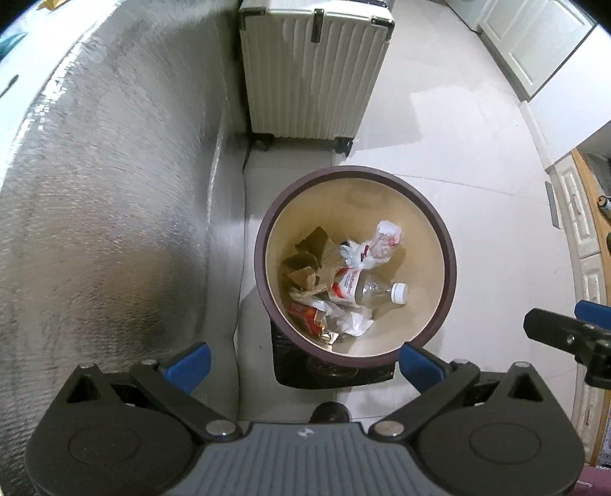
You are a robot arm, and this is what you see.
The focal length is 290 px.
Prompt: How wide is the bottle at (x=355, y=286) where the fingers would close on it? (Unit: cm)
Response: 5.9 centimeters

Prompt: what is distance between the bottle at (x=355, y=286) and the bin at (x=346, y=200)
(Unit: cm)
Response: 13.3 centimeters

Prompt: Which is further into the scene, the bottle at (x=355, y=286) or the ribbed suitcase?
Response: The ribbed suitcase

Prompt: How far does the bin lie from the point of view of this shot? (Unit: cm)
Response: 40.0 centimeters

